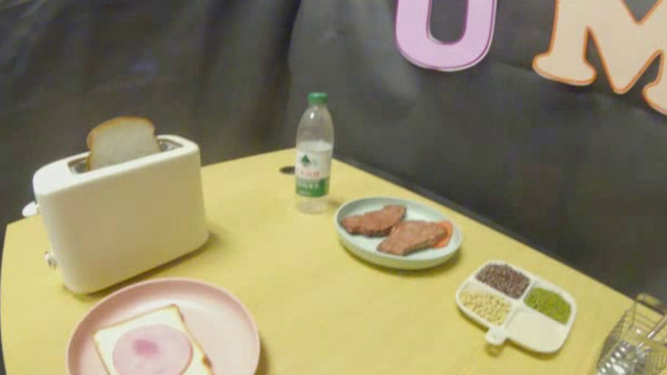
whats closer to the camera the cream toaster @ (122, 214) or point (168, 112)
A: the cream toaster @ (122, 214)
B: point (168, 112)
A
What depth does the camera see the round pink plate @ (221, 321) at?
A: 34.5 cm
B: 59.3 cm
C: 175.2 cm
D: 101.9 cm
A
what depth is point (590, 20) at
A: 175.9 cm
B: 89.0 cm
C: 22.8 cm
D: 45.0 cm
D
Please tell me whether point (373, 291) or point (404, 354) is farther from the camera.
A: point (373, 291)
B: point (404, 354)
A
Please tell me the depth of point (276, 79) as seen from the camera.
A: 105.7 cm
B: 202.8 cm
A
How far does point (459, 62) lie from the point of view of this shot?
A: 68.2 cm
B: 126.9 cm
A
From the camera, how far is point (282, 47)?
A: 101.9 cm
B: 63.3 cm
A
